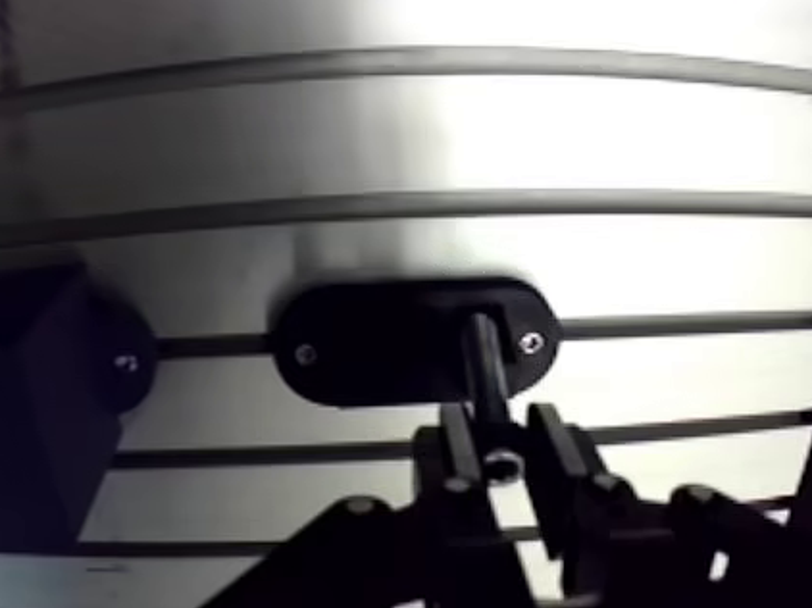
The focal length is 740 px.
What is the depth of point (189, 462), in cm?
30.1
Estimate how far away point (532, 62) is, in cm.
23.4
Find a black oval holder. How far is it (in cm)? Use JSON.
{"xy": [383, 349], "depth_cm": 26.0}
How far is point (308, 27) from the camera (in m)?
0.221
